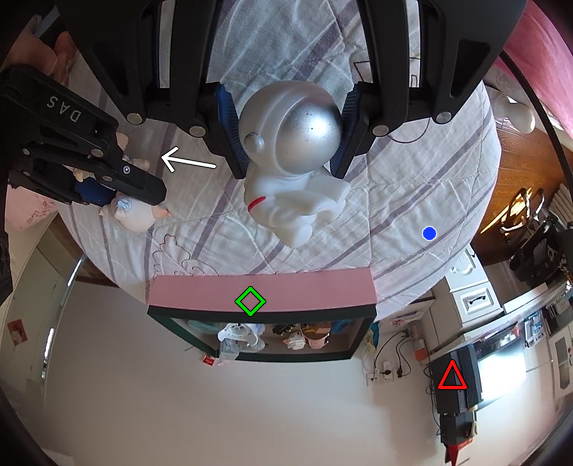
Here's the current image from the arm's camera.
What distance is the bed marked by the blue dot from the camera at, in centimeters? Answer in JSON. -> {"estimate_cm": 19.0}
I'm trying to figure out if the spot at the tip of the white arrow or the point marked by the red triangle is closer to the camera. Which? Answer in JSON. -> {"estimate": "spot at the tip of the white arrow"}
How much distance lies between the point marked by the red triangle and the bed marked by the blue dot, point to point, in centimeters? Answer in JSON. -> {"estimate_cm": 112.3}
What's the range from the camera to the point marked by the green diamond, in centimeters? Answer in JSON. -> {"estimate_cm": 22.6}
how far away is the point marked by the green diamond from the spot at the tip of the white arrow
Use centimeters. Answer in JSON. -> {"estimate_cm": 16.6}
